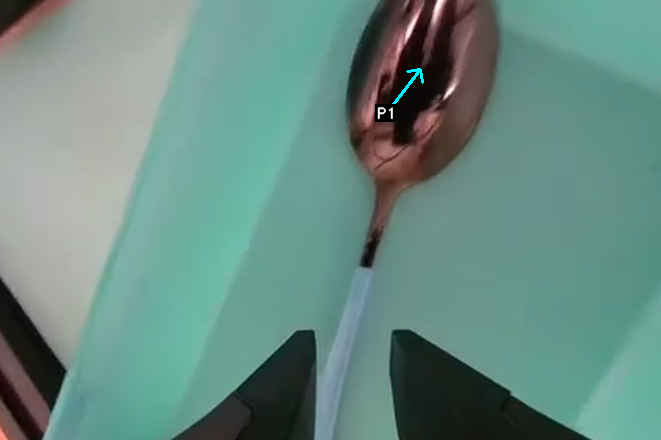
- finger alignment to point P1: 2.0 cm right; 5.7 cm up
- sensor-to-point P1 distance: 13.2 cm
